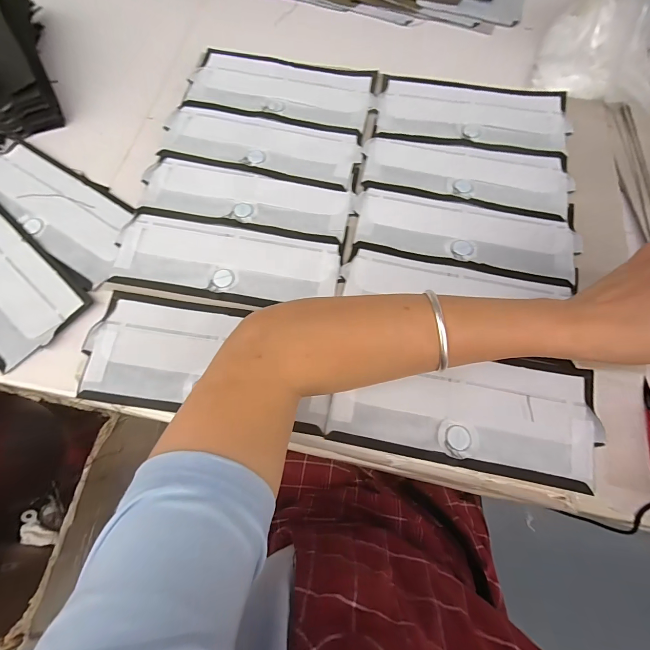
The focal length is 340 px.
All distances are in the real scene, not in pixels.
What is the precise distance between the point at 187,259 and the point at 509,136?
1.338 ft

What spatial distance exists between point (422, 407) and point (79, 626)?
0.26 metres

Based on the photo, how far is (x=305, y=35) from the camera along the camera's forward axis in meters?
0.53

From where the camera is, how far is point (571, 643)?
1.885 ft

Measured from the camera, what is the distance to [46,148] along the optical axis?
439mm

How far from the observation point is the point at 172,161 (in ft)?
1.32

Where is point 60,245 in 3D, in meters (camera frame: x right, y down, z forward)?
(-0.300, -0.090, 0.389)

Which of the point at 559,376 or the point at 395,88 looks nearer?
the point at 559,376

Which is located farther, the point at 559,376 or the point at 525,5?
the point at 525,5

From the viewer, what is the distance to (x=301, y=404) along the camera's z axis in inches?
12.58

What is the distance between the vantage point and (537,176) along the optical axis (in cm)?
39.9

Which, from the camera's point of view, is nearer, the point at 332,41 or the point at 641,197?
the point at 641,197

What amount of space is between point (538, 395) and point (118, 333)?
1.328 feet

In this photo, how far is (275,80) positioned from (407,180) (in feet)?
0.74

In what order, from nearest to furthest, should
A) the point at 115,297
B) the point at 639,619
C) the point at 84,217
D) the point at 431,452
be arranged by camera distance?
the point at 431,452
the point at 115,297
the point at 84,217
the point at 639,619

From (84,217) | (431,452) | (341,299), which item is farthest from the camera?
(84,217)

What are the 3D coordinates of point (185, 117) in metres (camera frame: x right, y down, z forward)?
(-0.172, -0.255, 0.422)

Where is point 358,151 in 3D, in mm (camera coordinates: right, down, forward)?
(41, -208, 410)

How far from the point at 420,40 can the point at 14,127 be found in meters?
0.56

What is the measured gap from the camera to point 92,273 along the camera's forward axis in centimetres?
38.0

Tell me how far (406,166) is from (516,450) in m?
0.32

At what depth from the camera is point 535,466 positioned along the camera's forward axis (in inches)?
11.75

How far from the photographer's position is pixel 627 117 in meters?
0.44
